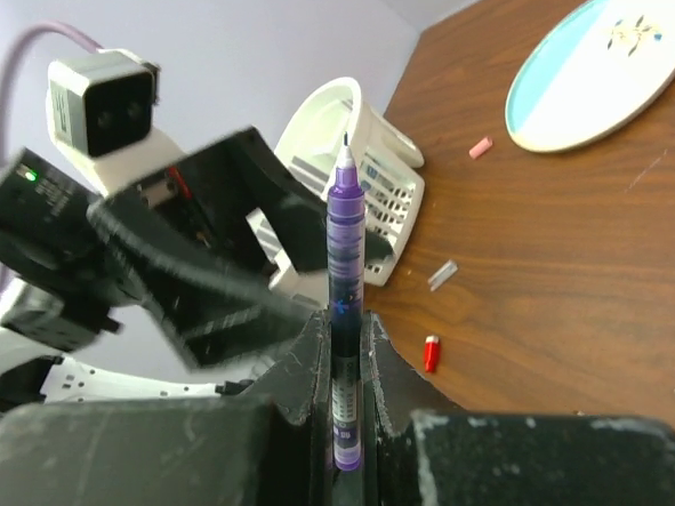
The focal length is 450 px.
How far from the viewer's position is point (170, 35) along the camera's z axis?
0.764 m

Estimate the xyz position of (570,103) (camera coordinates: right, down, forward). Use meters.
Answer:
(0.256, -0.164, 0.486)

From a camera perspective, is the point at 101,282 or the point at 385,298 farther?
the point at 385,298

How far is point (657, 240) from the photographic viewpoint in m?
0.352

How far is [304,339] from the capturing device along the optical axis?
114 millimetres

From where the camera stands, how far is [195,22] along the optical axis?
778 mm

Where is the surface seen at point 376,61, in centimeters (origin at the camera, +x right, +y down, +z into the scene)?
(8.0, -39.5, 93.0)

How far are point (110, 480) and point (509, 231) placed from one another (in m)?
0.506

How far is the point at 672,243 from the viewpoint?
34.1cm

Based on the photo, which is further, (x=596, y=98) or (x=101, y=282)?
(x=596, y=98)

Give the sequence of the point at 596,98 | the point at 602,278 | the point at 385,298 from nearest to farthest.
the point at 602,278, the point at 596,98, the point at 385,298

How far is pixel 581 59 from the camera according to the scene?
499mm

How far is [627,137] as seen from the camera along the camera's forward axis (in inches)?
16.37

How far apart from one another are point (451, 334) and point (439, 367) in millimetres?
39

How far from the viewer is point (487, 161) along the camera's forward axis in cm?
57.5

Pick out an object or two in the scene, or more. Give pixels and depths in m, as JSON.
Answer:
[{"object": "pen", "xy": [345, 231], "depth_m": 0.113}, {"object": "red cap", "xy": [431, 353], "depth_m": 0.496}]

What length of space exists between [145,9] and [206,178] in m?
0.646

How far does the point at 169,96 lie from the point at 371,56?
16.08 inches
